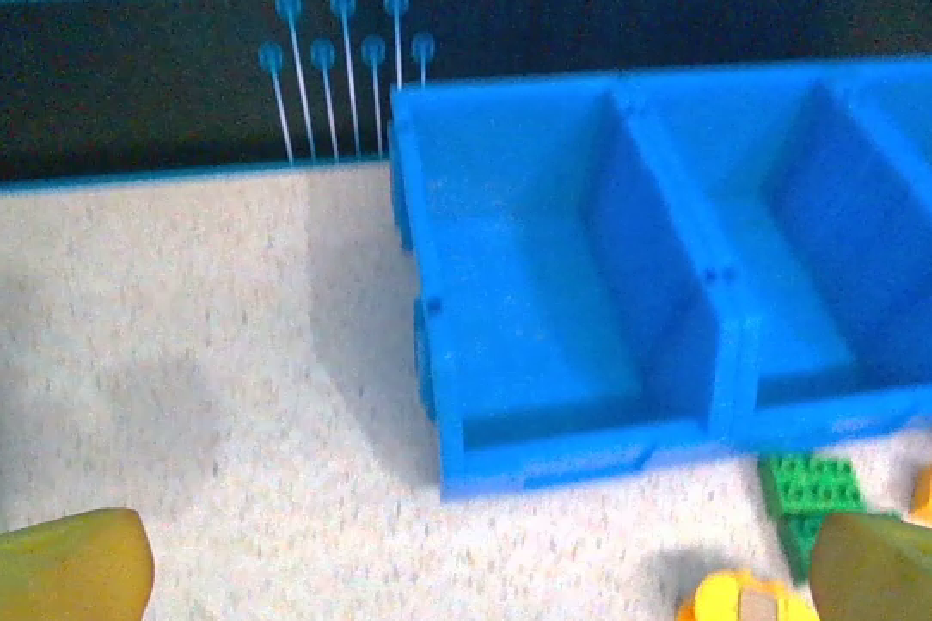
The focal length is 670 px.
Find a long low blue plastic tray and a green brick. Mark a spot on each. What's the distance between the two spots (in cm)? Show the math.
Long low blue plastic tray: pixel (683, 267), depth ≈ 35.9 cm
Green brick: pixel (802, 484), depth ≈ 37.5 cm
Offset across the image ≈ 14.2 cm
Depth offset = 37.5 − 35.9 = 1.6 cm
Total distance = √(offset across the image² + depth offset²) = √(14.2² + 1.6²) = 14.3 cm
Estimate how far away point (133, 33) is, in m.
0.45
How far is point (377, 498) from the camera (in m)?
0.38
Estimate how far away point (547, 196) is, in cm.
50.0
